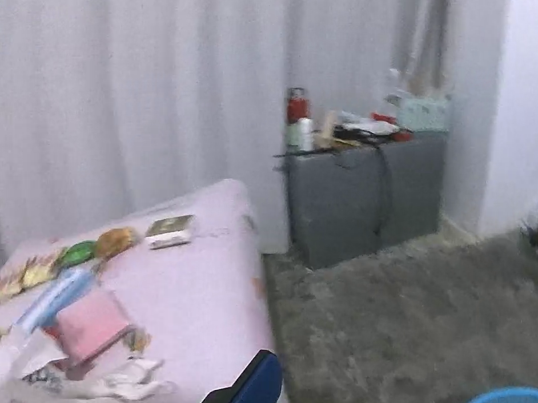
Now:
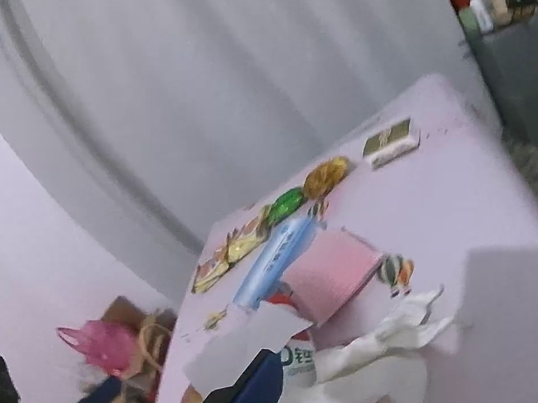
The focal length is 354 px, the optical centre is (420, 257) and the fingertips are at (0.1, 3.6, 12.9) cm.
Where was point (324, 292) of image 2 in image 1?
[82, 338]
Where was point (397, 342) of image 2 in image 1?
[119, 390]
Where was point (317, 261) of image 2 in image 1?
[84, 311]
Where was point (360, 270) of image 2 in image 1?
[111, 330]
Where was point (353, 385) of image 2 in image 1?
out of view
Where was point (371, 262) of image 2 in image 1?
[121, 326]
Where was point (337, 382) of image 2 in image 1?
out of view
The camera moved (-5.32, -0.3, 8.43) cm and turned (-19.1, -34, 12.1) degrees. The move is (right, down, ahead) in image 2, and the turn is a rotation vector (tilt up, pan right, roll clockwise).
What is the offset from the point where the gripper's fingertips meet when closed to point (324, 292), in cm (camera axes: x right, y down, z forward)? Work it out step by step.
Same point in image 1: (82, 338)
Lens distortion: too large to triangulate
Depth ≈ 31.8 cm
Right of the camera ≈ -8.9 cm
Down from the camera ≈ 3.3 cm
Offset = (right, down, depth) − fingertips = (-8.9, 3.3, 31.8) − (0.1, 3.6, 12.9) = (-9.0, -0.3, 18.9) cm
Would closing now pinch that exact spot? no
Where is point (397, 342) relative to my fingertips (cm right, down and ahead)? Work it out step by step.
Same point in image 1: (119, 390)
Lens distortion: too large to triangulate
Depth ≈ 25.3 cm
Right of the camera = (x − centre x) × depth ÷ focal length = (397 − 420) × 25.3 ÷ 354 = -1.6 cm
Down from the camera = (y − centre y) × depth ÷ focal length = (342 − 257) × 25.3 ÷ 354 = 6.1 cm
Offset = (right, down, depth) − fingertips = (-1.6, 6.1, 25.3) − (0.1, 3.6, 12.9) = (-1.7, 2.5, 12.4) cm
Would closing now pinch that exact spot? no
